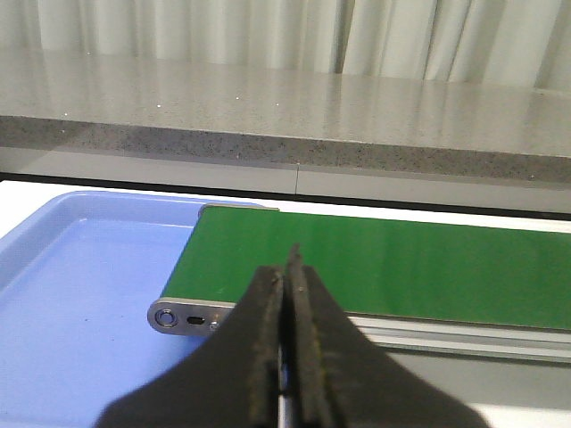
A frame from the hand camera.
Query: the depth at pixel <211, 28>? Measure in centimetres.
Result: about 111.3 centimetres
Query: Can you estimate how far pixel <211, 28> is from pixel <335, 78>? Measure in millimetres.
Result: about 346 millimetres
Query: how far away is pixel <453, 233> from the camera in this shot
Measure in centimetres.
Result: about 41.9 centimetres
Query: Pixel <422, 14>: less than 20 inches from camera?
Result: no
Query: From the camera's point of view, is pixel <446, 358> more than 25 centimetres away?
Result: yes
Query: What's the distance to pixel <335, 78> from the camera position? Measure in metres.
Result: about 1.043 metres
